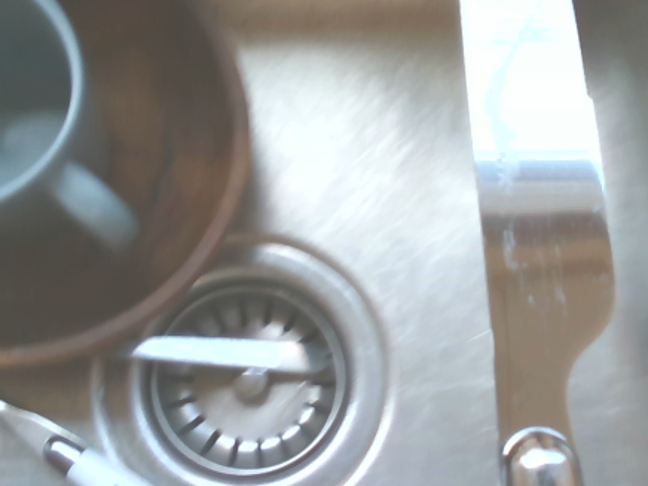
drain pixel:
254,427
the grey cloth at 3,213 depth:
Can't see any grey cloth.
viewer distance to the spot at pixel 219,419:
36.9 cm.
